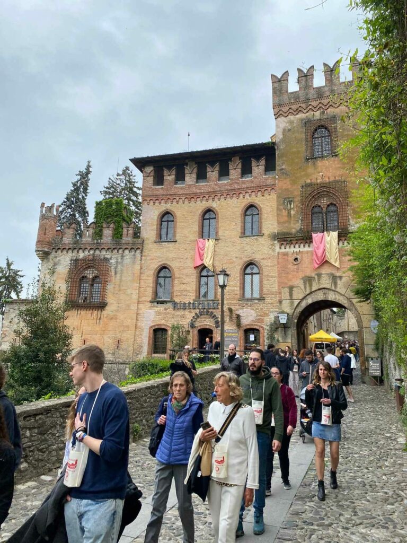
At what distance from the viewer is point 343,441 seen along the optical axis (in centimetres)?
783

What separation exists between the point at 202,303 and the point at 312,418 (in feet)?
58.2

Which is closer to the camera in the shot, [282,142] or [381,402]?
[381,402]

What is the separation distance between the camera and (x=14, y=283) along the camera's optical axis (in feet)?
156

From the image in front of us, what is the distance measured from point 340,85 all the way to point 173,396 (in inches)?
949

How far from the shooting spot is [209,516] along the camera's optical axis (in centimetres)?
459

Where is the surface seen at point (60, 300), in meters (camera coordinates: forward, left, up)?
(24.36, 9.37, -1.89)

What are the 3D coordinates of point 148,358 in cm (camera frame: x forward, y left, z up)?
(2256, 335, -525)

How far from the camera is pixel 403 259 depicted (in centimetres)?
477

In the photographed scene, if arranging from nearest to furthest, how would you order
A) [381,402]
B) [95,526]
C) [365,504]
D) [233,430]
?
[95,526], [233,430], [365,504], [381,402]

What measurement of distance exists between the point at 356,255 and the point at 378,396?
5751 millimetres

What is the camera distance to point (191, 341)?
22641 millimetres

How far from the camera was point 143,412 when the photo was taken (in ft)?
27.5

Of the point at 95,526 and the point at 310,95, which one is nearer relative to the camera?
the point at 95,526

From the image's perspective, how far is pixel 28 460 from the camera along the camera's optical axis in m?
5.65

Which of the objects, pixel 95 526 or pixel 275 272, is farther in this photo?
pixel 275 272

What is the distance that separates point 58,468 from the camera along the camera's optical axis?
20.0 ft

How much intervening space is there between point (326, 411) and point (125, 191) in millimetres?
44684

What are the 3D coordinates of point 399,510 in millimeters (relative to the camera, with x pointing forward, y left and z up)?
(4602, -2425, -2956)

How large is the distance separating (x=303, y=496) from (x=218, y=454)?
2.68m

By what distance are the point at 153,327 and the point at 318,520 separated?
19.8 m

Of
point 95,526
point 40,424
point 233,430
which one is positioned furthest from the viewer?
point 40,424

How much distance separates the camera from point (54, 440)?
20.0ft
